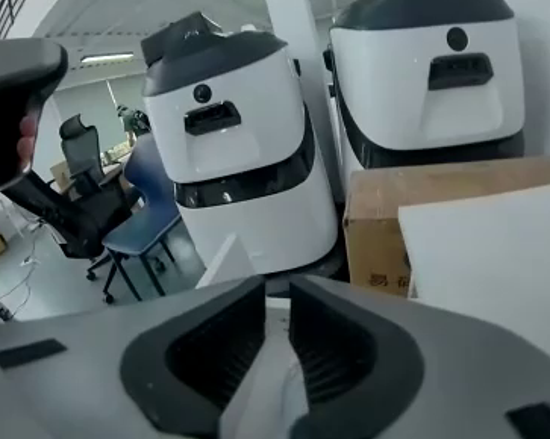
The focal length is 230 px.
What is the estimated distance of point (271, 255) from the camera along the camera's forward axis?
816 mm

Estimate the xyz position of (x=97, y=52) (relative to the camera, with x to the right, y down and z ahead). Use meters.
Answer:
(-3.234, -2.738, 2.709)

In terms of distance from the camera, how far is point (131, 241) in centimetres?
99.0

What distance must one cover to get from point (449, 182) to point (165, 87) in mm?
713

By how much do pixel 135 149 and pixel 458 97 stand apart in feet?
4.622

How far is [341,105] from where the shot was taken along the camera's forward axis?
0.627 metres

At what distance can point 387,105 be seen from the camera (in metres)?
0.444

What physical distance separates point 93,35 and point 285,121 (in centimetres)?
425.0

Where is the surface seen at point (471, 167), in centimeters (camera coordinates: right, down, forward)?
(36.1, -7.5, 33.3)

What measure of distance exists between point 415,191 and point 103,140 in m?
6.027

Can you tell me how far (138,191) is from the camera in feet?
4.587

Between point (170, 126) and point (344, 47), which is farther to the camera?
point (170, 126)

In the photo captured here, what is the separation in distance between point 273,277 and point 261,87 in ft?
2.181

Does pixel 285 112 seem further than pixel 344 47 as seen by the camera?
Yes

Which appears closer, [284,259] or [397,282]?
[397,282]

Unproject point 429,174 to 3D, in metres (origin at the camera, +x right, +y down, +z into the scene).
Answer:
(0.279, -0.068, 0.360)

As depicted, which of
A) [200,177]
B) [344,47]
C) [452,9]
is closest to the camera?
[452,9]

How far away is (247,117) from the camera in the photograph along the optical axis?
57.1 cm

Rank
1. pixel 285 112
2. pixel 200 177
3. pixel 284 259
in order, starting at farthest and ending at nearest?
pixel 284 259
pixel 200 177
pixel 285 112

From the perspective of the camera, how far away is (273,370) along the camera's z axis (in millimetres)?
325

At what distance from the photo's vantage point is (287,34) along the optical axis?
923mm

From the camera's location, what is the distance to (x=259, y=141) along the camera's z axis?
609 millimetres

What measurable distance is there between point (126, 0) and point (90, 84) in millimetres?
2995
